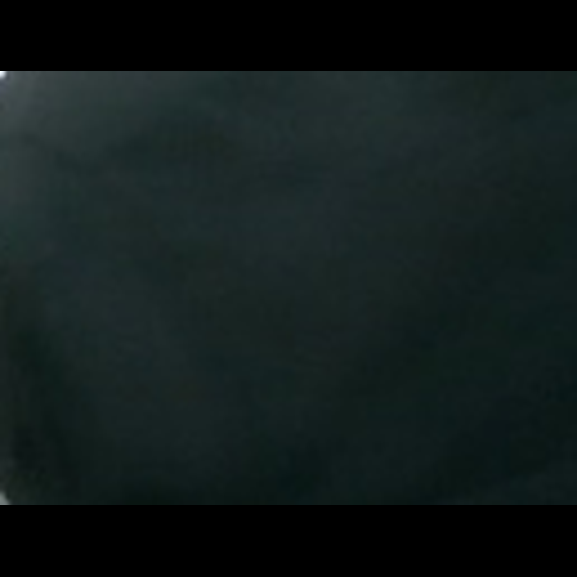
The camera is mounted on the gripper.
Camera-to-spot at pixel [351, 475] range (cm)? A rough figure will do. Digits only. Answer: 20
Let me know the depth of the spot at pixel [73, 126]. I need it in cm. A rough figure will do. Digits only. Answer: 24
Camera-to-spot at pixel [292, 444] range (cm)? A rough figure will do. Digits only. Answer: 20
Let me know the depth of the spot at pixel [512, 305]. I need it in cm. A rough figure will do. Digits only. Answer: 22
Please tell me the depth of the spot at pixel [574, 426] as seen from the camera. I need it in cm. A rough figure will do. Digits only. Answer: 20
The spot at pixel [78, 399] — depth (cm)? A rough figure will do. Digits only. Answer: 20
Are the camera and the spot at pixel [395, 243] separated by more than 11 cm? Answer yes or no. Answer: yes
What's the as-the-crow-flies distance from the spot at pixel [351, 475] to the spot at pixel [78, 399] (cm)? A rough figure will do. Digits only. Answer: 6
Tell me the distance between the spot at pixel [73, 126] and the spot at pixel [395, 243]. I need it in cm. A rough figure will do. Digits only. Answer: 8
